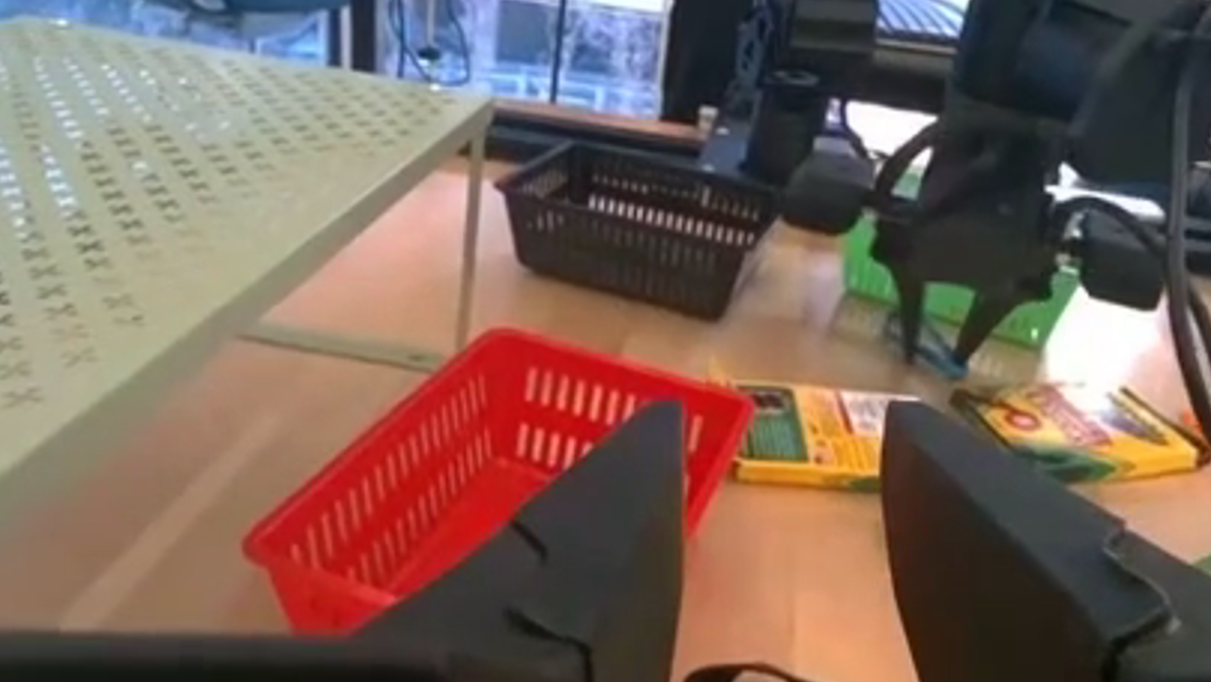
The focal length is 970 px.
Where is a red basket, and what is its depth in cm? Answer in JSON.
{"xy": [497, 423], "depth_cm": 39.6}
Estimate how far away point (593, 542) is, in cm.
7.1
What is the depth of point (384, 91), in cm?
40.3
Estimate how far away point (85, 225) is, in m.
0.252
